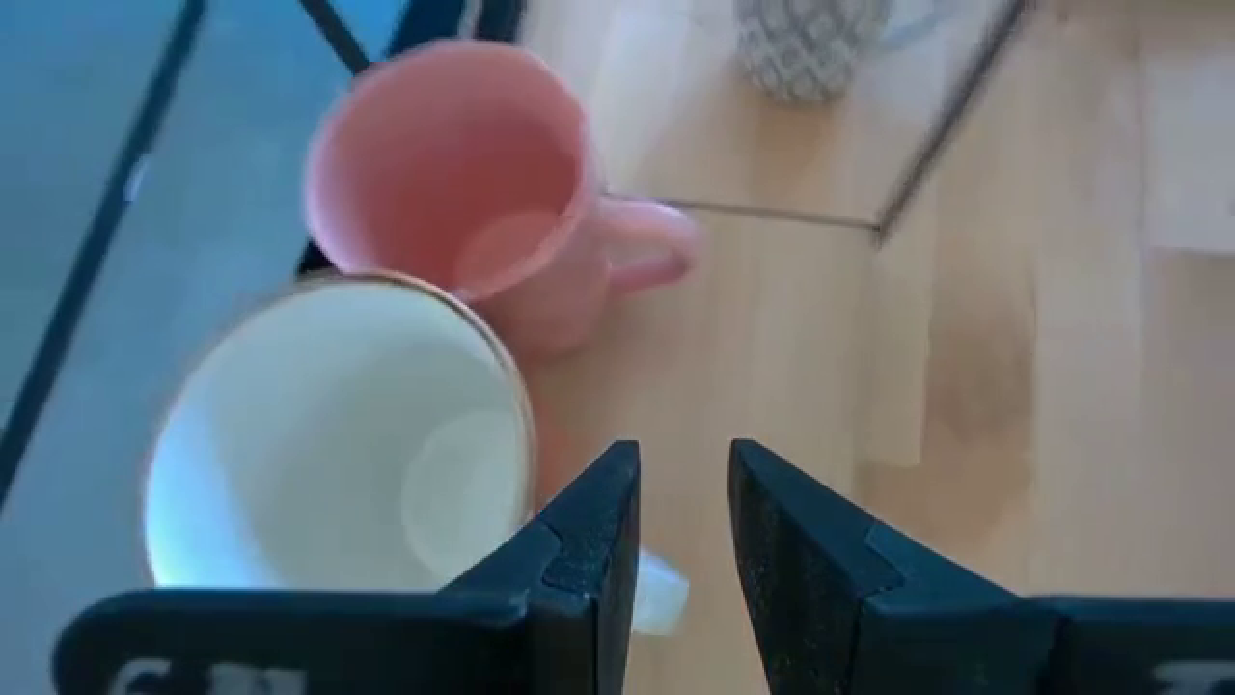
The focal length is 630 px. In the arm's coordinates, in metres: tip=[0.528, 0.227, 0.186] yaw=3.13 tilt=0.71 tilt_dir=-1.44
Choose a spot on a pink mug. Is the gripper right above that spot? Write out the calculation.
Pink mug: pixel (471, 184)
Where the gripper would land: (698, 528)
Gap right in the picture: about -0.075 m
Gap up in the picture: about 0.117 m
Picture right, in the arm's axes = (cos(yaw), sin(yaw)) = (cos(3.13), sin(3.13)) = (-1.000, 0.012)
Picture up, in the arm's axes = (-sin(yaw), cos(yaw)) = (-0.012, -1.000)
Move = gap right * picture right + gap up * picture up = -0.075 * (-1.000, 0.012) + 0.117 * (-0.012, -1.000) = (0.074, -0.118) m
Goal = tip + move = (0.528, 0.227) + (0.074, -0.118) = (0.602, 0.109) m
Length of the move = sqrt(0.074^2 + (-0.118)^2) = 0.139 m
Lined up (within 0.02 m)? 0.139 >= 0.02, so no
